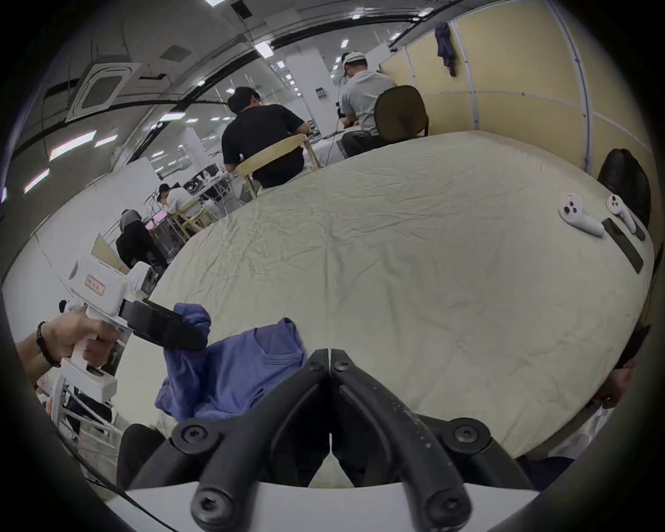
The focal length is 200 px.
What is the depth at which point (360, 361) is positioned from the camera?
0.732 feet

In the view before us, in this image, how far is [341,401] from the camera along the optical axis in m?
0.074

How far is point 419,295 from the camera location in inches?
10.03

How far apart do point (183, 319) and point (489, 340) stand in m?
0.413

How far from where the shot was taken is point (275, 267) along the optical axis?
440mm

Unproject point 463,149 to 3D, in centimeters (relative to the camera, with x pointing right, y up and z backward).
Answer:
(51.8, 46.4, -57.2)

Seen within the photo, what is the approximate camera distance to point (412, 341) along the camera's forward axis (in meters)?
0.215

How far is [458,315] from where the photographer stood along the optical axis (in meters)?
0.211

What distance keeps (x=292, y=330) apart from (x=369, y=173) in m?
0.600

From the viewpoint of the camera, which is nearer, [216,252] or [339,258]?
[339,258]

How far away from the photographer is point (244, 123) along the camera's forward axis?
3.188ft

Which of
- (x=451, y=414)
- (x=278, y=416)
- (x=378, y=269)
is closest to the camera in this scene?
(x=278, y=416)

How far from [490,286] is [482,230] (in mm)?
126

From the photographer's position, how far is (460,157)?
0.524 metres

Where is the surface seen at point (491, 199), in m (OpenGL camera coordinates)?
(0.350, 0.147, -0.323)

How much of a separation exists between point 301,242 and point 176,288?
586 millimetres

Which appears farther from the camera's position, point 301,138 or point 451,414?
point 301,138

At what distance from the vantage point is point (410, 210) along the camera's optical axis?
0.402 metres

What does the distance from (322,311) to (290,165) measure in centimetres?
119.0

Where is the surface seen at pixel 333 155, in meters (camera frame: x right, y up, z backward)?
(0.005, 1.101, -1.757)

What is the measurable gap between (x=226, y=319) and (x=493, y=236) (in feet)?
1.790

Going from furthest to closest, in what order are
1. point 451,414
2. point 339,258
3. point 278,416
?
point 339,258, point 451,414, point 278,416
